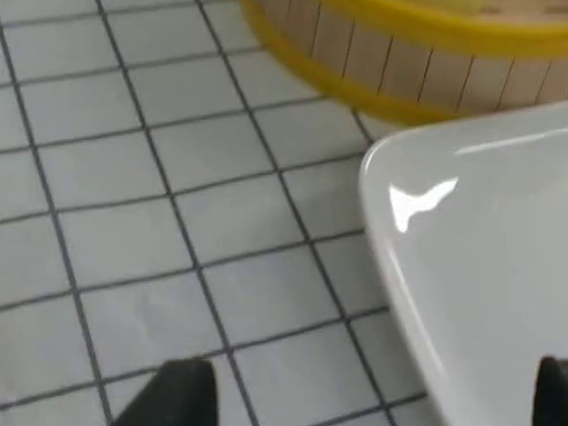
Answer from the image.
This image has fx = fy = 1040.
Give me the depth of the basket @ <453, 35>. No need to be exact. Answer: 441mm
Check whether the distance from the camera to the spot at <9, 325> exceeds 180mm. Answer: yes
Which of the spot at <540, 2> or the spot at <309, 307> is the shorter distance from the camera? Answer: the spot at <309, 307>
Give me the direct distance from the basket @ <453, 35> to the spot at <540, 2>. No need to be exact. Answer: 118mm
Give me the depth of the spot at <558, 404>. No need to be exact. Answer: 107mm
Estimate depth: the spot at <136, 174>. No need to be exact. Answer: 458mm
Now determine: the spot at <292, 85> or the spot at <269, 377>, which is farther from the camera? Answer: the spot at <292, 85>
